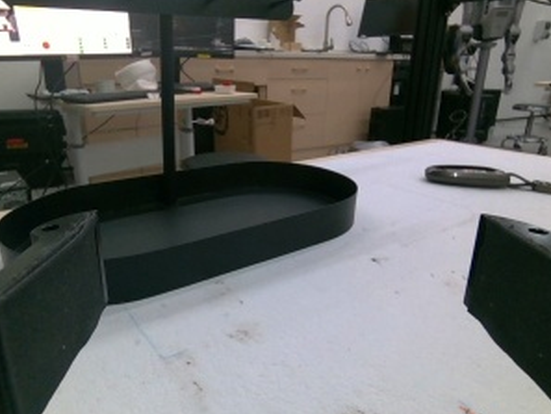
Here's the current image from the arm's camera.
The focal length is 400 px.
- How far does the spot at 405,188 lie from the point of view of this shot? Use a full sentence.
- The camera sees the spot at 405,188 at a depth of 476 millimeters.
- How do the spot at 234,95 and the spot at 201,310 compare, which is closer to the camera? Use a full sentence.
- From the camera's viewpoint, the closer of the spot at 234,95 and the spot at 201,310 is the spot at 201,310.
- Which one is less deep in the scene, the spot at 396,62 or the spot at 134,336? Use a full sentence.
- Of the spot at 396,62 and the spot at 134,336, the shallower in depth is the spot at 134,336.
